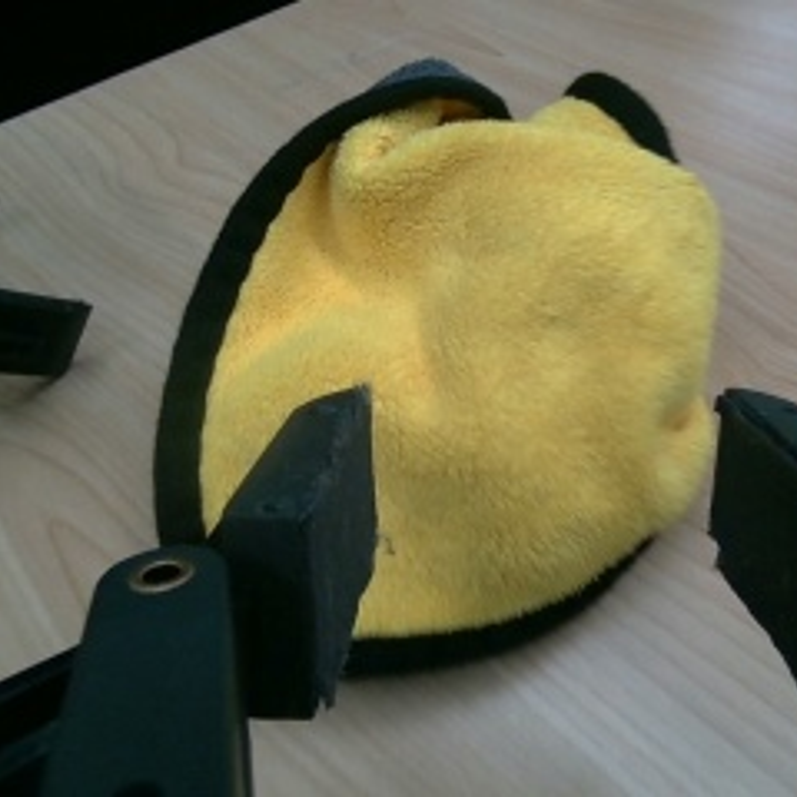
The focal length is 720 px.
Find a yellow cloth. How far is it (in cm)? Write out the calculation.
Position in the image: (489, 254)
Endpoints: (221, 358), (702, 375)
Size in pixels = √((702 − 221)² + (375 − 358)²) = 481 px
Physical size ≈ 11.7 cm
Distance from the camera = focal length × physical size / size in pixels = 720 × 11.7 / 481 = 17.5 cm
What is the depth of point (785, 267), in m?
0.26
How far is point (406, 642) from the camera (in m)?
0.17
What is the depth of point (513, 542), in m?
0.17
